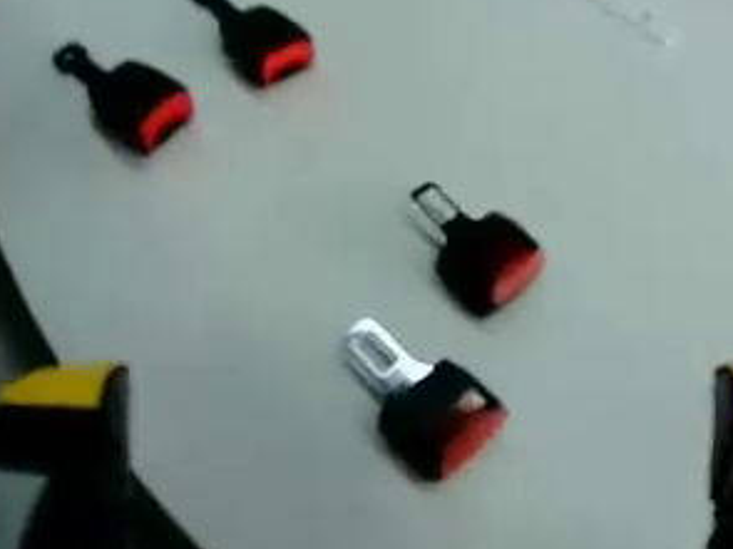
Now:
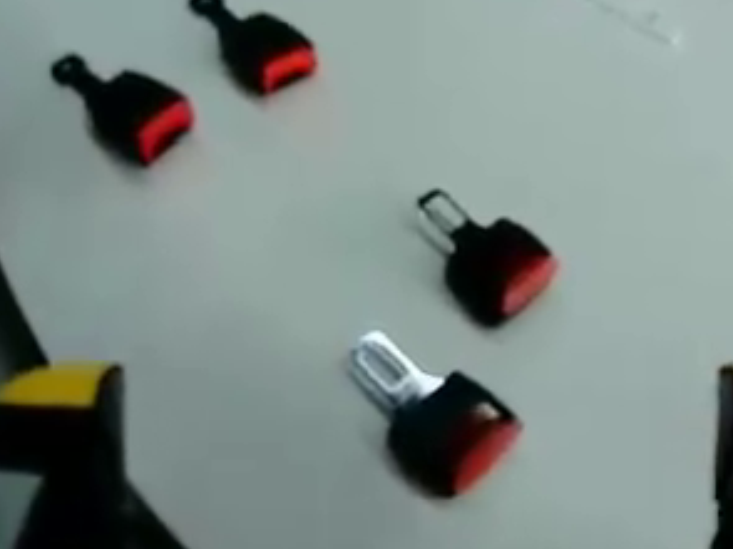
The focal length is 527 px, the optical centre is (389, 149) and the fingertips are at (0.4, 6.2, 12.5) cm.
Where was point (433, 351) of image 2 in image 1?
[424, 339]
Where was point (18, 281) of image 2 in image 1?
[19, 266]
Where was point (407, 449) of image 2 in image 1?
[396, 433]
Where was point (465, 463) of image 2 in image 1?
[452, 447]
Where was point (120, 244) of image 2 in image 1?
[120, 233]
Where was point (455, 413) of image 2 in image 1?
[444, 400]
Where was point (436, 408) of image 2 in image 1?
[425, 394]
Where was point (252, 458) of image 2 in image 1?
[248, 443]
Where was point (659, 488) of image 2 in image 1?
[652, 484]
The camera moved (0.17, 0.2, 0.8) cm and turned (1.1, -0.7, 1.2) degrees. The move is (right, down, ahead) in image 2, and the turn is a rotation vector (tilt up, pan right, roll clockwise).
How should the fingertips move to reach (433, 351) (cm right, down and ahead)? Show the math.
In image 1: (424, 339)
Lens distortion: small
Corrected for the turn = (424, 339) rotated by (-1.1, 0.7, -1.2) degrees = (435, 350)
Disparity in x = 435 - 433 = 2 px, too small to triangulate
Depth ~ 25.8 cm
Right of the camera ~ 2.3 cm
Down from the camera ~ 10.5 cm
From the fingertips = (right, down, depth) - fingertips = (2.3, 10.5, 25.8) - (0.4, 6.2, 12.5) = (1.9, 4.3, 13.3) cm
Is that point where the fingertips would close? no
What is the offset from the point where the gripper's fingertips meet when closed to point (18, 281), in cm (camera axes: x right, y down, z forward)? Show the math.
In image 1: (19, 266)
Lens distortion: too large to triangulate
Depth ~ 24.5 cm
Right of the camera ~ -21.7 cm
Down from the camera ~ 7.8 cm
From the fingertips = (right, down, depth) - fingertips = (-21.7, 7.8, 24.5) - (0.4, 6.2, 12.5) = (-22.1, 1.6, 12.0) cm
Is that point where the fingertips would close? no
